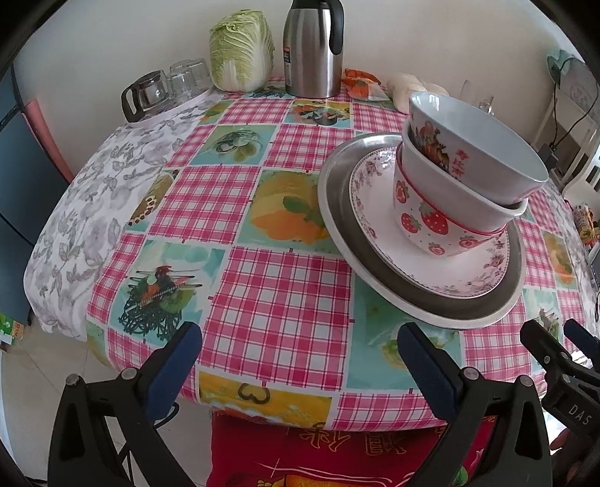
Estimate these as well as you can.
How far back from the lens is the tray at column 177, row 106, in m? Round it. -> 0.42 meters
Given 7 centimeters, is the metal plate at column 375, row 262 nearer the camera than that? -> No
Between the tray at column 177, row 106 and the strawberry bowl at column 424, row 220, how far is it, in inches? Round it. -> 22 inches
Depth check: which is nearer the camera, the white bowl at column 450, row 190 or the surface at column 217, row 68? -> The white bowl at column 450, row 190
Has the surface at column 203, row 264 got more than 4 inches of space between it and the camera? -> Yes
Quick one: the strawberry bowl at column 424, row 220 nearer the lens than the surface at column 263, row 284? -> Yes
